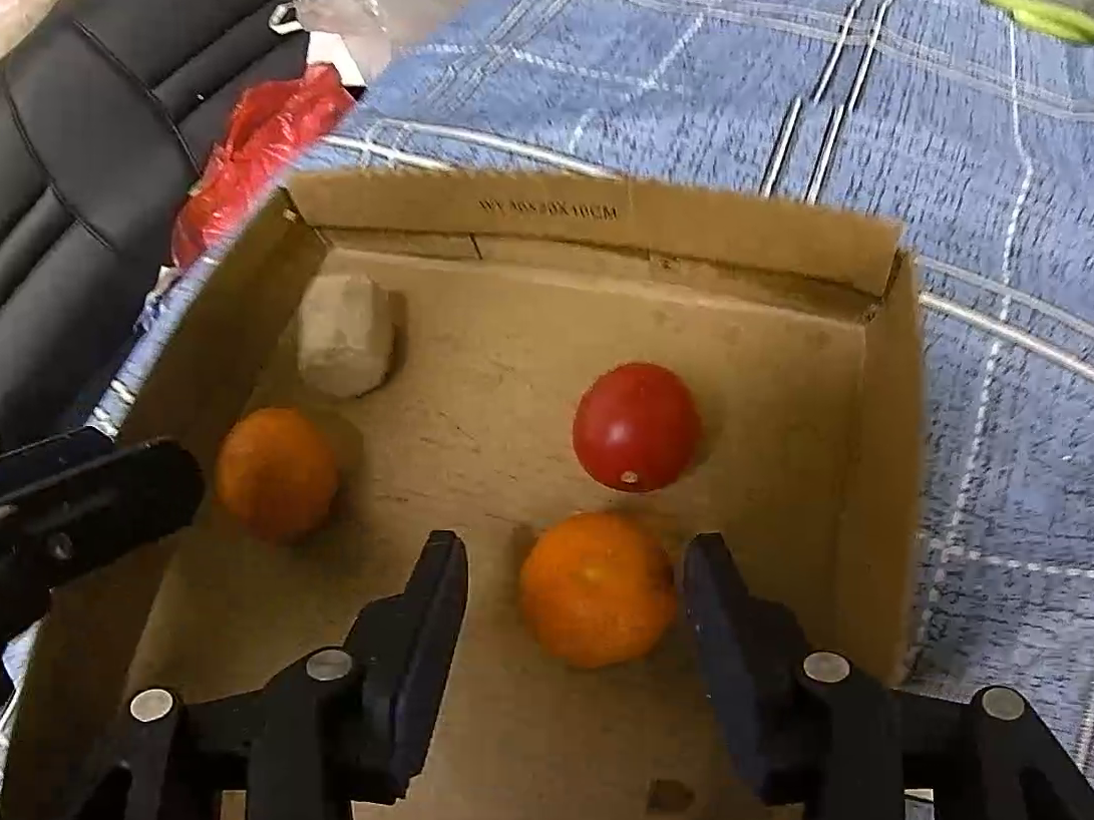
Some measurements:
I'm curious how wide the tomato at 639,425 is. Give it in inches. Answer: Somewhere near 1.1 inches.
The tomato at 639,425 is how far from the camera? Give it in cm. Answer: It's 13.5 centimeters away.
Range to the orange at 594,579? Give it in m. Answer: Maybe 0.120 meters.
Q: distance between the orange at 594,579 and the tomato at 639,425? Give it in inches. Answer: I get 1.4 inches.
